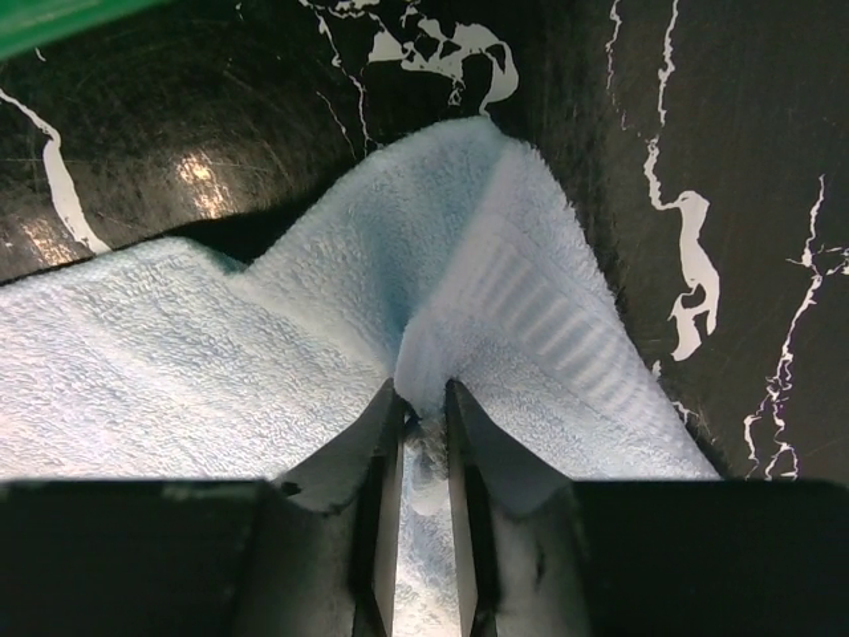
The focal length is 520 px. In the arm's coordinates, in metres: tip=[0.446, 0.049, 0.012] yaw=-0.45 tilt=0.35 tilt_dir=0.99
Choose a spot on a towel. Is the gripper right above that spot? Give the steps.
Towel: pixel (161, 358)
Spot straight below the gripper: (423, 391)
Offset right in the image ≈ -0.071 m
Offset up in the image ≈ 0.013 m
Image right, in the arm's axes = (cos(yaw), sin(yaw)) = (cos(-0.45), sin(-0.45)) = (0.900, -0.435)
Image up, in the arm's axes = (-sin(yaw), cos(yaw)) = (0.435, 0.900)
Move = offset right × image right + offset up × image up = -0.071 × (0.900, -0.435) + 0.013 × (0.435, 0.900) = (-0.058, 0.043) m
New position = tip + move = (0.446, 0.049) + (-0.058, 0.043) = (0.388, 0.092) m
Length of the move = √((-0.058)² + 0.043²) = 0.072 m
Lined up (within 0.02 m)? 0.072 ≥ 0.02, so no
